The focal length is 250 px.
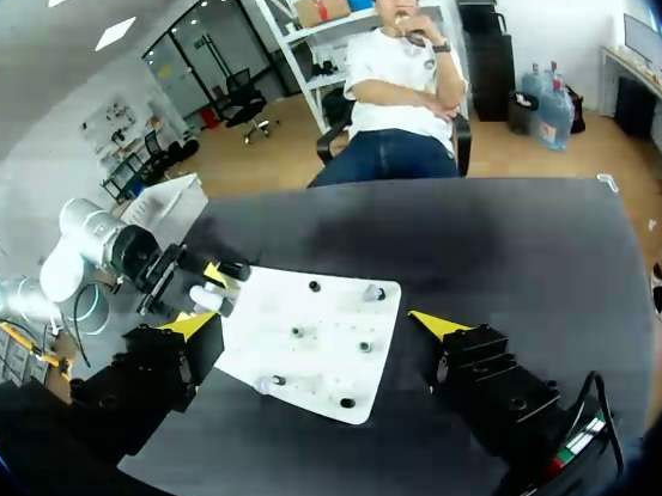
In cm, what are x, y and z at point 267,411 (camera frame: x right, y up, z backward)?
(-6.9, -18.7, -23.6)

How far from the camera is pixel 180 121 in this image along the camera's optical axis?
4.028 metres

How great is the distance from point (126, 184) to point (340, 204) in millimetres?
3962

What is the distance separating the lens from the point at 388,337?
24.3cm

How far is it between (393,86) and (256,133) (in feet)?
8.786

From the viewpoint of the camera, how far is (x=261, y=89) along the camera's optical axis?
347.2 cm

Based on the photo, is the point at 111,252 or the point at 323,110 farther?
the point at 323,110

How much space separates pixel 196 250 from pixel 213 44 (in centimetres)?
436.7

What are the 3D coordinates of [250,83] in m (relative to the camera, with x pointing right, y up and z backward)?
(-0.975, 2.007, -2.507)

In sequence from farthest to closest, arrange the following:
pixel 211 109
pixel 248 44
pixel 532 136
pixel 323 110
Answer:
pixel 211 109, pixel 248 44, pixel 323 110, pixel 532 136

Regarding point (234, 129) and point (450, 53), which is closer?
point (450, 53)

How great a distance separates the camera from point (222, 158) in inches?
112.35

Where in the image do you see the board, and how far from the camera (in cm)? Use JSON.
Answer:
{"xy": [313, 362], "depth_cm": 25.3}

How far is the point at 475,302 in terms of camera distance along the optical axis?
23.3 centimetres

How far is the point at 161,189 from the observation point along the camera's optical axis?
2.041 ft

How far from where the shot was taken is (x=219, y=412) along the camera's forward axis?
0.811 ft

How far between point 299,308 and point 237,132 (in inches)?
148.99

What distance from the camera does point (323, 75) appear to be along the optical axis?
62.23 inches
